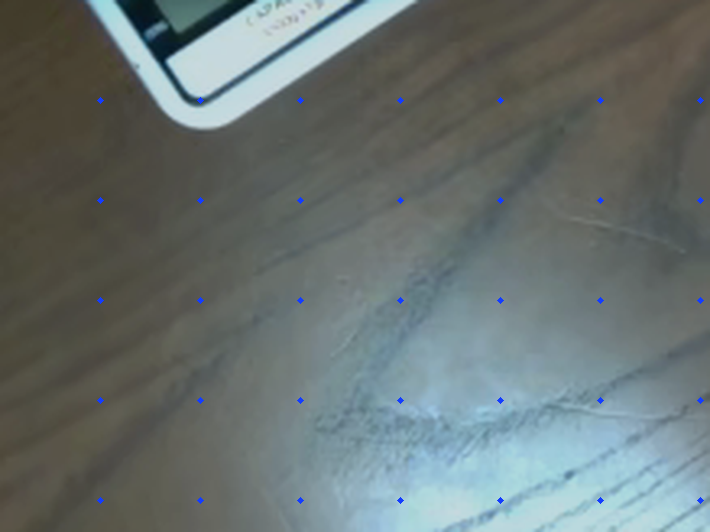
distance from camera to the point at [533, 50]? About 10.7 inches.
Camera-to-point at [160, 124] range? Roughly 10.5 inches.
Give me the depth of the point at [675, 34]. Depth: 10.8 inches.
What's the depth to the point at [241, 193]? I'd estimate 10.7 inches.
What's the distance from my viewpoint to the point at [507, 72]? 10.7 inches or so.
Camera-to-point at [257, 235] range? Somewhere near 10.8 inches.
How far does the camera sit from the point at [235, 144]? Its depth is about 10.6 inches.
